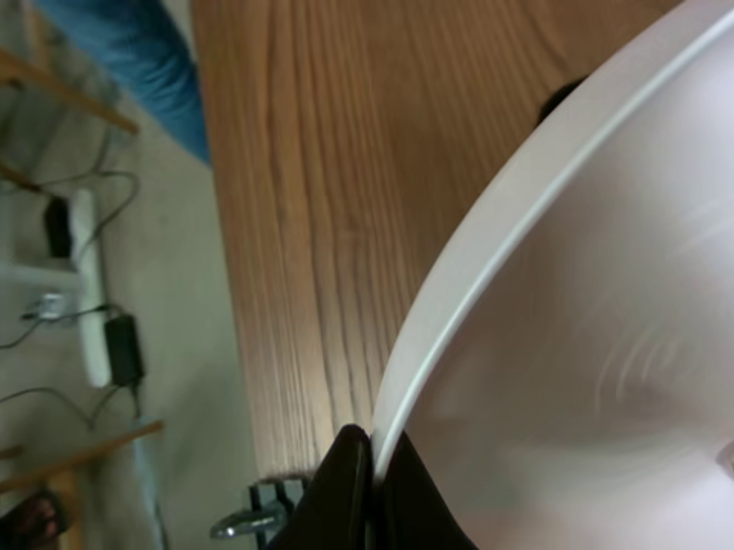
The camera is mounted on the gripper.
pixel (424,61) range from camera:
34 cm
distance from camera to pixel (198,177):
154 cm
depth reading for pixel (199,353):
145 cm
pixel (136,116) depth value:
168 cm
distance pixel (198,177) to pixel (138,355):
58 cm
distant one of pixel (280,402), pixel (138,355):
Pixel (138,355)
